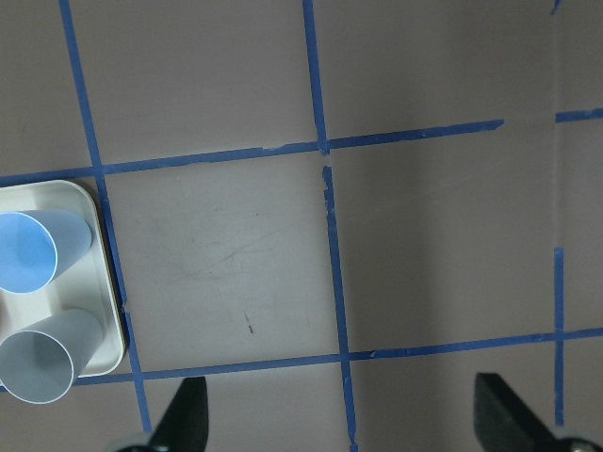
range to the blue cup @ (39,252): 45.6 centimeters.
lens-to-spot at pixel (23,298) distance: 49.1 centimeters.
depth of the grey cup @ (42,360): 46.4 centimeters.
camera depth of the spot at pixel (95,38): 43.6 centimeters.
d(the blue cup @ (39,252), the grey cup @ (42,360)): 11.5 centimeters.
